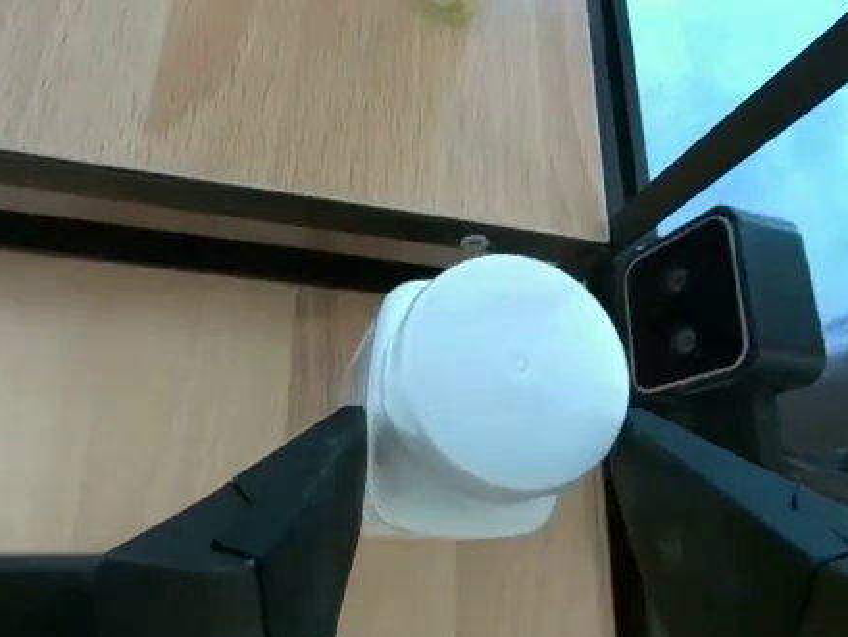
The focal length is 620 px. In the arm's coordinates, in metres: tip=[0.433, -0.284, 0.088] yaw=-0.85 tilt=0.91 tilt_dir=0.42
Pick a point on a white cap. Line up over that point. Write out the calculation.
White cap: at (504, 391)
Where the gripper would land: (487, 445)
Gap right in the picture ~ -0.002 m
Gap up in the picture ~ 0.005 m
Picture right, in the arm's axes = (cos(yaw), sin(yaw)) = (cos(-0.85), sin(-0.85)) = (0.660, -0.751)
Picture up, in the arm's axes = (-sin(yaw), cos(yaw)) = (0.751, 0.660)
Move = gap right * picture right + gap up * picture up = -0.002 * (0.660, -0.751) + 0.005 * (0.751, 0.660) = (0.002, 0.005) m
New position = tip + move = (0.433, -0.284) + (0.002, 0.005) = (0.435, -0.279) m
Length of the move = sqrt(0.002**2 + 0.005**2) = 0.005 m
Already lined up (within 0.02 m)? 0.005 < 0.02, so yes
